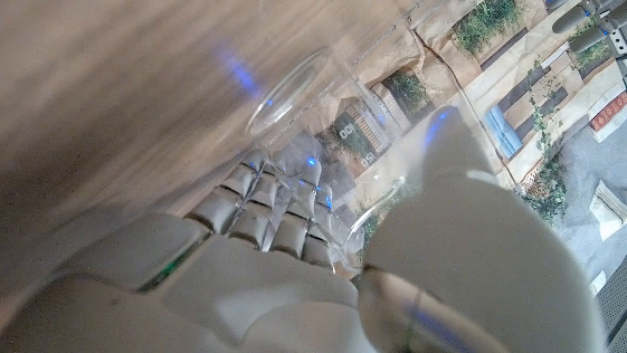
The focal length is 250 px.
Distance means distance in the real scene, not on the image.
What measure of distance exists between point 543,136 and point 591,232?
25.6cm

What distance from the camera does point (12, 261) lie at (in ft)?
0.189

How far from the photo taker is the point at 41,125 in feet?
0.118

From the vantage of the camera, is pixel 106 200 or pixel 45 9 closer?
pixel 45 9

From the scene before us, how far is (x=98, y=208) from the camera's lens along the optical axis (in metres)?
0.072

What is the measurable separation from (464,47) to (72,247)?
772 mm

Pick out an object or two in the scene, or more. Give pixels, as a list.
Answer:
- clear beaker [310, 105]

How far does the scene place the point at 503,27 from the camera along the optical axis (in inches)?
26.32

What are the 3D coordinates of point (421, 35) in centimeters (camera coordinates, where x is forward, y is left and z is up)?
(62.1, -25.6, 30.9)

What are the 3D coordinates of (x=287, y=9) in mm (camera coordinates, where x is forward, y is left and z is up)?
(69, 7, 41)

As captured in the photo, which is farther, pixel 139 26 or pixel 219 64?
pixel 219 64

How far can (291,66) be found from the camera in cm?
11.2

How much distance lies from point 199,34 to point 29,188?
4.1 centimetres

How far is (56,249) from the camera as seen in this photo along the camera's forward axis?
0.071m

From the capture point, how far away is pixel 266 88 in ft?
0.359

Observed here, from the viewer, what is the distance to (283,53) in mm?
92

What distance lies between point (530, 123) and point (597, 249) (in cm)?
34.9

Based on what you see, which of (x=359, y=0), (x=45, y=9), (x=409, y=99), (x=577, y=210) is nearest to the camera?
(x=45, y=9)
